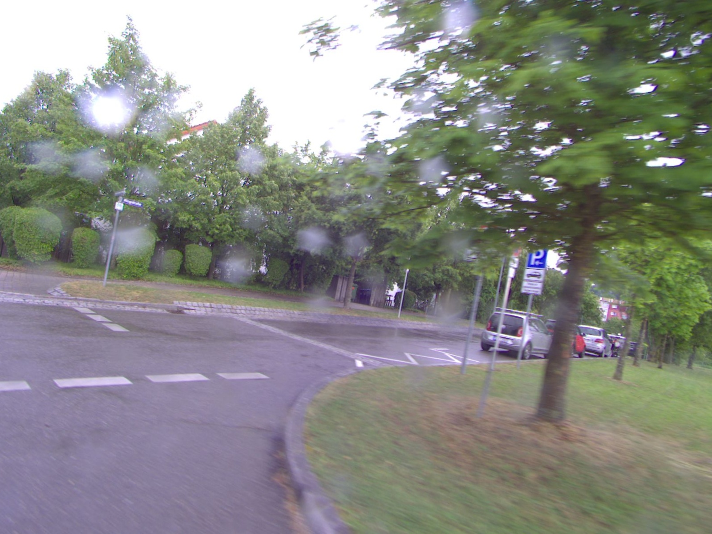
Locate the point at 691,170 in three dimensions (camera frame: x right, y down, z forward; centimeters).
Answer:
(217, -60, 296)

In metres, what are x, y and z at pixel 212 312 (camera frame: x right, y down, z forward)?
(-4.34, 1.32, 12.99)

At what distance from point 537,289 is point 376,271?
18.4 metres

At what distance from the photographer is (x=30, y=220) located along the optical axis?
1608 cm

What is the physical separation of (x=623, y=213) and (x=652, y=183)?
197cm

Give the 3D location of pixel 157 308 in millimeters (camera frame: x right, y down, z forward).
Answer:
(-5463, 1095, 11845)

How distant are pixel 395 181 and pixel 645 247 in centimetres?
292

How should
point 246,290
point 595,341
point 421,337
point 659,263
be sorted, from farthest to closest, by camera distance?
point 595,341 > point 246,290 > point 421,337 > point 659,263

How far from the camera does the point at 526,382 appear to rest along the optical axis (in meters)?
9.13

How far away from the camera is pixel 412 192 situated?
6.59m

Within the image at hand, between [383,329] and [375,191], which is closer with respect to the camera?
[375,191]

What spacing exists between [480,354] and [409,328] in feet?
19.0

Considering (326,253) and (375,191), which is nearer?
(375,191)

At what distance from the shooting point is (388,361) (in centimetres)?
1006

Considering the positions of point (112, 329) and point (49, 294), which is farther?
point (49, 294)

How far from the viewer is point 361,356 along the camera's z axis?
10006 millimetres

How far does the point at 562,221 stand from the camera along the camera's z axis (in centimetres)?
566

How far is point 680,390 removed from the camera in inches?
550

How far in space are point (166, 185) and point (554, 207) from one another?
17.3 meters

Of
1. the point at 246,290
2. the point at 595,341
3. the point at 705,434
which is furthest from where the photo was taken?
the point at 595,341

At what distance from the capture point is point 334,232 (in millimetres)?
16288

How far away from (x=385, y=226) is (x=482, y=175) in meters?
3.75

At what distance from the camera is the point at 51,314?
28.0ft
